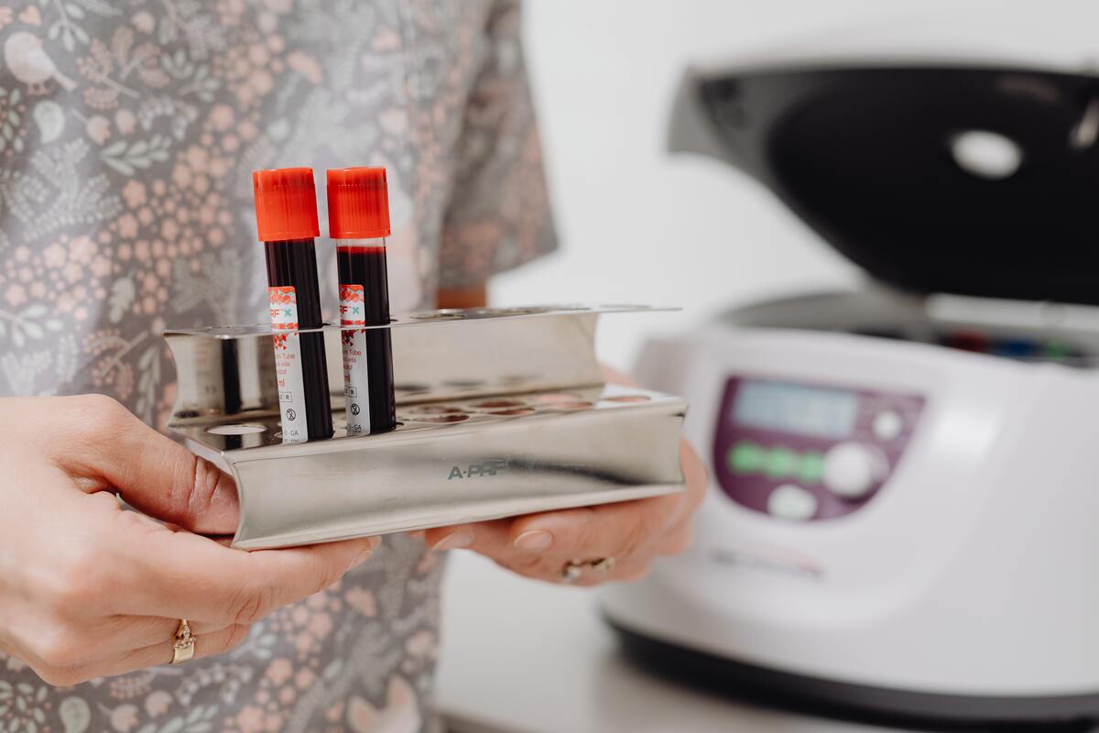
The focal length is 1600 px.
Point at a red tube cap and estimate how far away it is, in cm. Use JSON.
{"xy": [286, 204], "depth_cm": 54.5}
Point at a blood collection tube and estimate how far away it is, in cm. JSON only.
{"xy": [293, 298], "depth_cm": 55.4}
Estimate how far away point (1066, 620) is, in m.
0.776
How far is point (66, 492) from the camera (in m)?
0.528
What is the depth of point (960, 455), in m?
0.786
